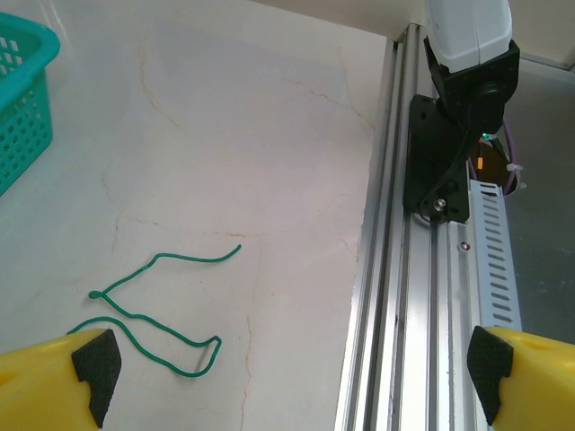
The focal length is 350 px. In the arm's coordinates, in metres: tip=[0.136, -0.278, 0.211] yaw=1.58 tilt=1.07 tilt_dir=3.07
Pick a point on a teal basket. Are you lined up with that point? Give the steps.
Teal basket: at (29, 44)
Going straight down, the gripper lands at: (258, 420)
Error right in the image ≈ -0.214 m
Error up in the image ≈ 0.271 m
Image right, in the arm's axes = (cos(yaw), sin(yaw)) = (cos(1.58), sin(1.58)) = (-0.009, 1.000)
Image up, in the arm's axes = (-sin(yaw), cos(yaw)) = (-1.000, -0.009)
Move = error right * image right + error up * image up = -0.214 * (-0.009, 1.000) + 0.271 * (-1.000, -0.009) = (-0.269, -0.216) m
New position = tip + move = (0.136, -0.278) + (-0.269, -0.216) = (-0.133, -0.494) m
Distance to move = sqrt((-0.269)^2 + (-0.216)^2) = 0.345 m
Lined up (within 0.02 m)? 0.345 >= 0.02, so no
